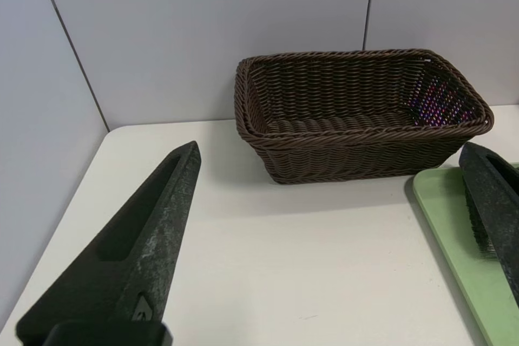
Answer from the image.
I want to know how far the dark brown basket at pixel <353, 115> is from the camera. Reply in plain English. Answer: The camera sees the dark brown basket at pixel <353, 115> at a depth of 56 centimetres.
